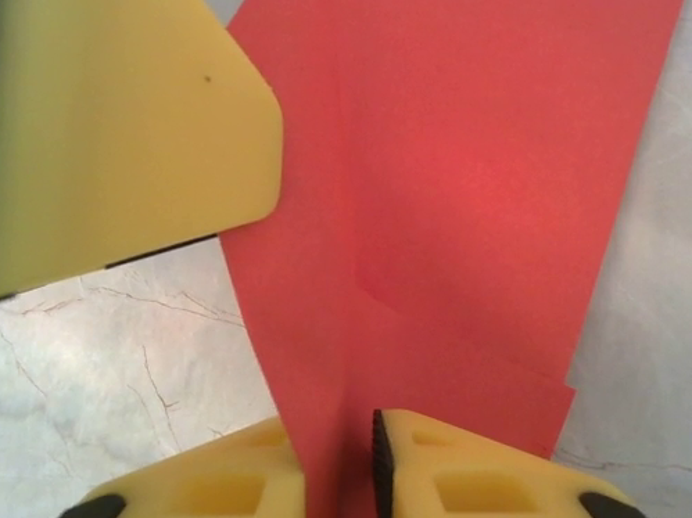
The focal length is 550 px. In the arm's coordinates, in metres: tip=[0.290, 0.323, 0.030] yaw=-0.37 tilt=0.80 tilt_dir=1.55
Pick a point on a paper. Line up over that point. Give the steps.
Paper: pixel (461, 50)
Where the gripper would land: (350, 437)
Gap right in the image ≈ 0.023 m
Gap up in the image ≈ 0.077 m
Image right, in the arm's axes = (cos(yaw), sin(yaw)) = (cos(-0.37), sin(-0.37)) = (0.932, -0.362)
Image up, in the arm's axes = (-sin(yaw), cos(yaw)) = (0.362, 0.932)
Move = gap right × image right + gap up × image up = 0.023 × (0.932, -0.362) + 0.077 × (0.362, 0.932) = (0.049, 0.063) m
Goal = tip + move = (0.290, 0.323) + (0.049, 0.063) = (0.339, 0.386) m
Distance to move = √(0.049² + 0.063²) = 0.080 m
Lined up before moving (within 0.02 m)? 0.080 ≥ 0.02, so no
